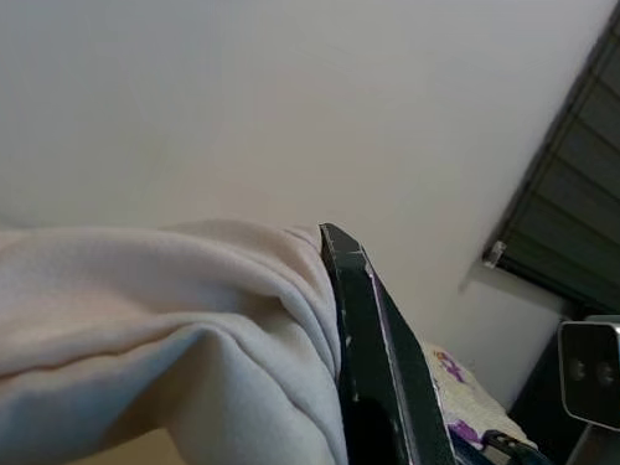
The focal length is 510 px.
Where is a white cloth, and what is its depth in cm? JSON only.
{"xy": [220, 335], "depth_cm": 6.2}
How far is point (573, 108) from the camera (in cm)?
111.3
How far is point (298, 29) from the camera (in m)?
0.91
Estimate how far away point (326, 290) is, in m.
0.07
